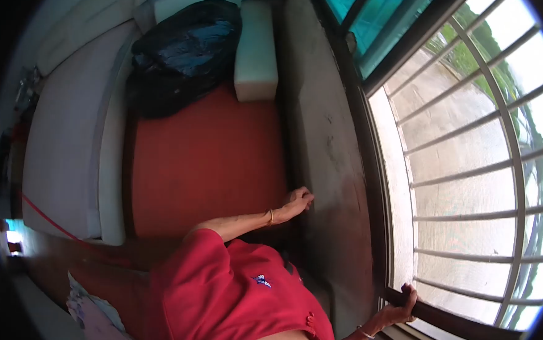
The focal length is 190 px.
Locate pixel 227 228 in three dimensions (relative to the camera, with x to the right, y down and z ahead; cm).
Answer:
(-9.7, 12.8, 40.0)

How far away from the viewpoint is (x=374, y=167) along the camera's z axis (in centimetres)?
43.2

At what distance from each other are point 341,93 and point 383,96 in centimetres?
18.4

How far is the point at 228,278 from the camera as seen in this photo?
22.1cm

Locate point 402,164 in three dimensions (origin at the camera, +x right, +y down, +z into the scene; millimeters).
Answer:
(443, -18, 539)

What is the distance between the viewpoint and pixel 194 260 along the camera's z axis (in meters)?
0.223

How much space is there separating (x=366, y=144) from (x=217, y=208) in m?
0.726

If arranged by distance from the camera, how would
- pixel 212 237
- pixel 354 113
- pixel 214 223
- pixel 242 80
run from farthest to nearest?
pixel 242 80
pixel 354 113
pixel 214 223
pixel 212 237

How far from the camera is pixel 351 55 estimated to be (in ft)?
1.558

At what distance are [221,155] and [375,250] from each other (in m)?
0.831

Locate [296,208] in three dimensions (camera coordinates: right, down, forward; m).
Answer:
(0.065, 0.100, 0.491)

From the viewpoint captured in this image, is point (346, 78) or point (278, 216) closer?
point (278, 216)

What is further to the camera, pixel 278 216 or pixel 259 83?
pixel 259 83

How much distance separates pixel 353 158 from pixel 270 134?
583 millimetres

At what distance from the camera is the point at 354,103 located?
1.623 ft

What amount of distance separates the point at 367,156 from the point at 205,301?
0.477 metres

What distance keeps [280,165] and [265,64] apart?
540 mm

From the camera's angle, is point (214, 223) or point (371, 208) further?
point (371, 208)

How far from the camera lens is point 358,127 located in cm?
49.5

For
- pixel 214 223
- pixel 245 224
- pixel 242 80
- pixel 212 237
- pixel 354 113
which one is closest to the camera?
pixel 212 237

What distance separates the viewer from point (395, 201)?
0.495 meters

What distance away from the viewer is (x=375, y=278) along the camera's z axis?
0.412 meters

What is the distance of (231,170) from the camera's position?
3.194 ft
